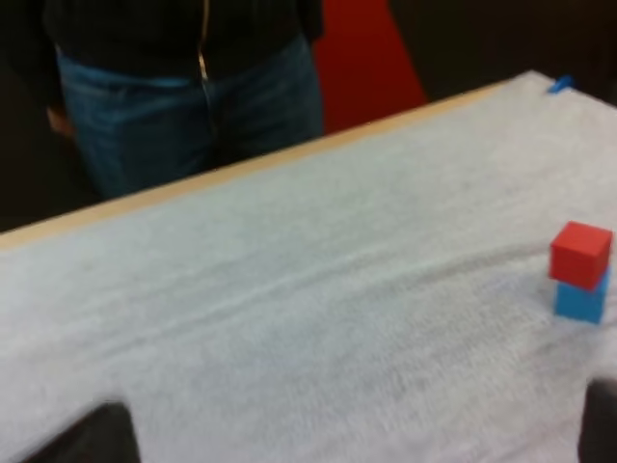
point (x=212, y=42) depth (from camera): 79.6 centimeters
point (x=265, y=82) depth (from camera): 86.3 centimeters
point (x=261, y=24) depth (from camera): 82.1 centimeters
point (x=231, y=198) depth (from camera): 75.3 centimeters
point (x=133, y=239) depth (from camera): 72.7 centimeters
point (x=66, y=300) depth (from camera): 64.9 centimeters
